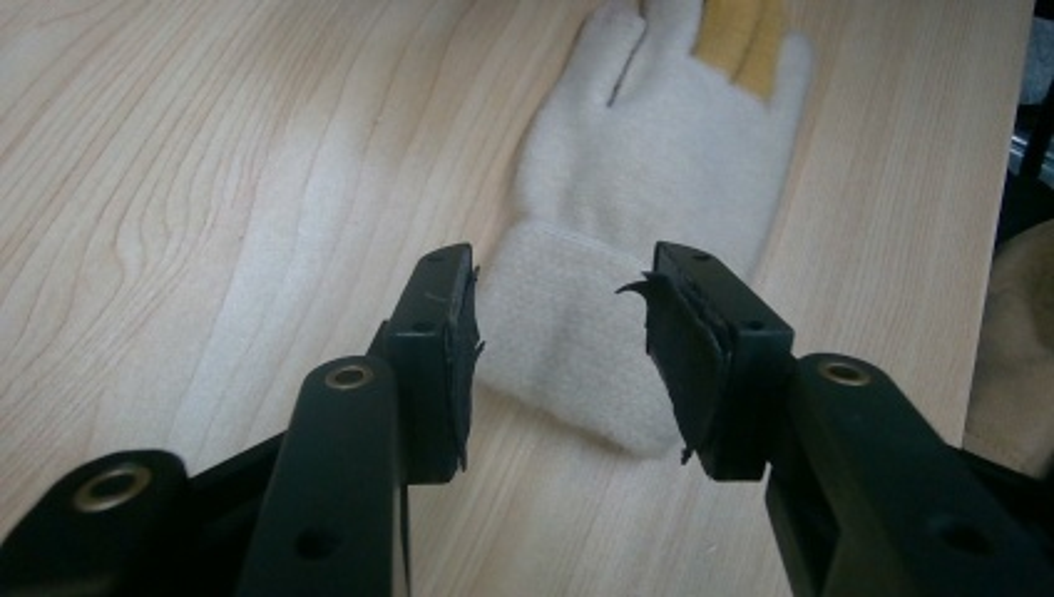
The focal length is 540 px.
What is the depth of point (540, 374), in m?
0.152
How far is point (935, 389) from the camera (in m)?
0.191
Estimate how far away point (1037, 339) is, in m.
0.228
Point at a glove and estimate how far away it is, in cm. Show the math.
Location: (657, 145)
Edge pixels: (518, 175), (758, 259)
Apparent size = √((758 − 518)² + (259 − 175)²) = 254 px
Physical size ≈ 8.5 cm
Depth = focal length × physical size ÷ apparent size = 540 × 8.5 ÷ 254 = 18.1 cm
